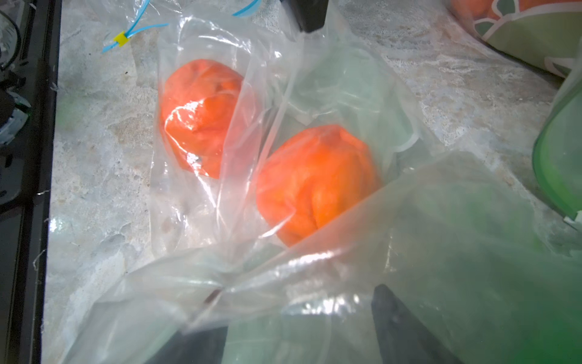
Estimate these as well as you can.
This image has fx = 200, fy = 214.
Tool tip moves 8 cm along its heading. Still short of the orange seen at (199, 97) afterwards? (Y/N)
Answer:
Y
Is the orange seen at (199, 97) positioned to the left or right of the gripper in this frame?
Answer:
left
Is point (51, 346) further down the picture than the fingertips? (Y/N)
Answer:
Y
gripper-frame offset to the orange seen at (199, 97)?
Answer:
7.6 cm left, 7.1 cm up, 10.2 cm forward
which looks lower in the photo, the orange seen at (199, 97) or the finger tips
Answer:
the finger tips
